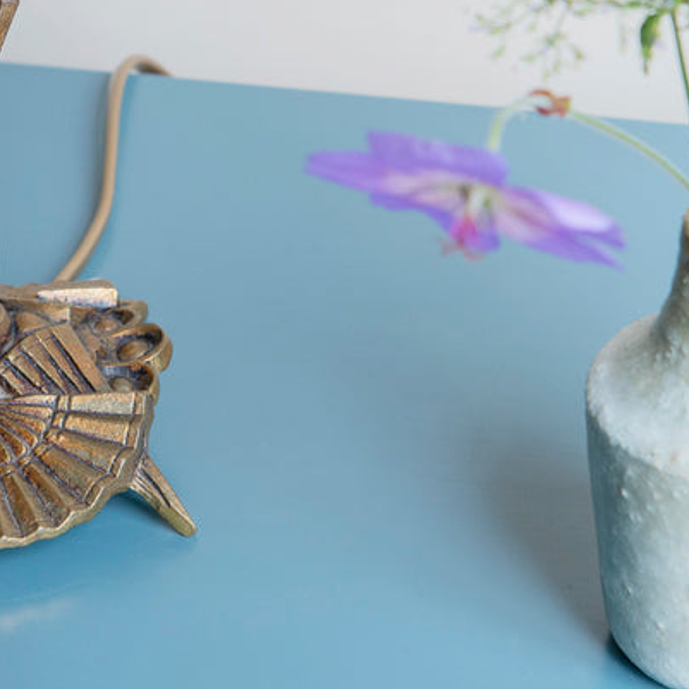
**From where this photo was taken, how far away is the electrical cord? Tell me briefly.**
It's 89.4 cm away.

**Estimate how far from the lens the surface at column 440, row 543 is. Tell me briefly.**
Around 72.2 cm.

**the depth at the surface at column 67, row 128? Tell me briefly.**
Roughly 92.8 cm.

**How far is the electrical cord at column 109, row 162 from the surface at column 67, row 128? Tell me briefly.**
They're about 3.9 cm apart.

**what is distance between the surface at column 57, row 232 and the surface at column 440, row 543
Tell me briefly.**
My estimate is 19.6 cm.

**Estimate depth: the surface at column 19, row 98. Tell me briefly.**
The surface at column 19, row 98 sits about 95.0 cm away.

**If I'm looking through this camera, how far away is the surface at column 57, row 232? Tell me briefly.**
About 86.7 cm.

